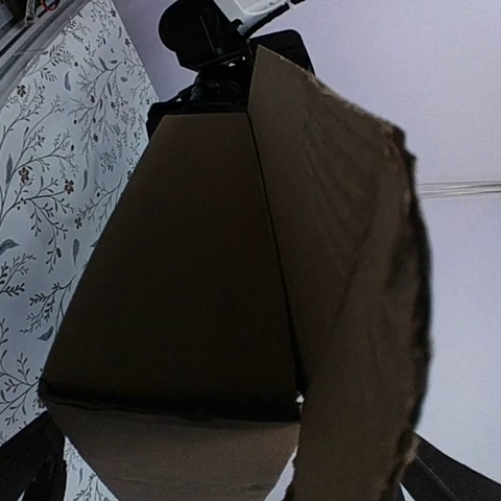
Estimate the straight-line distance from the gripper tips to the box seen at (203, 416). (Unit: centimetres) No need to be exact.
The box seen at (203, 416) is 4 centimetres away.
